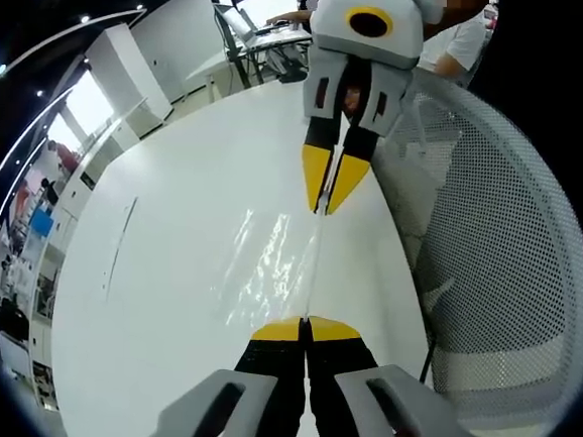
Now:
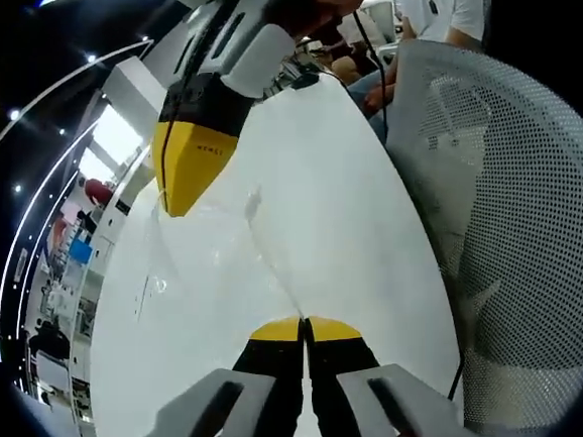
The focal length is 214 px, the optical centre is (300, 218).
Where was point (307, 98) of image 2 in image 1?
[293, 93]
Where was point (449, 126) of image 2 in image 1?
[420, 139]
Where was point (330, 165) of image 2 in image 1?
hidden
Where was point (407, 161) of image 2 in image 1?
[382, 164]
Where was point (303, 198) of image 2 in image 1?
[283, 184]
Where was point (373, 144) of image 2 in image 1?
hidden
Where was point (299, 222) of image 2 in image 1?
[279, 205]
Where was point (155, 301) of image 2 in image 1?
[125, 275]
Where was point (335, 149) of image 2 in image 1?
hidden
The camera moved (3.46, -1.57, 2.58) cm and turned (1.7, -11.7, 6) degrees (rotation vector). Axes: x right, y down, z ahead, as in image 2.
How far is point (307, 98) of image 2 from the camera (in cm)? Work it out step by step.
In image 1: (293, 93)
Lens distortion: too large to triangulate
Estimated depth ≈ 54.3 cm
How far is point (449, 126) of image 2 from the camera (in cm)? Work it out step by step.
In image 1: (420, 139)
Lens distortion: too large to triangulate
Estimated depth ≈ 16.9 cm
